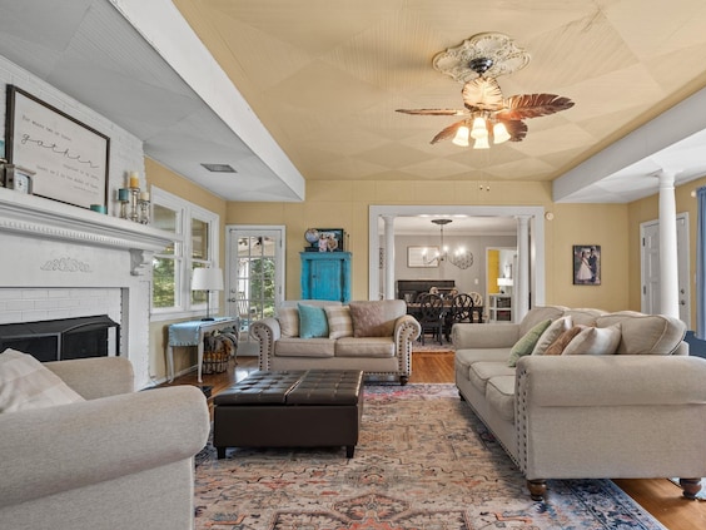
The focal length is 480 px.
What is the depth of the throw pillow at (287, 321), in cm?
511.9
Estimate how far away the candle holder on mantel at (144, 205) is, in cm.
394.7
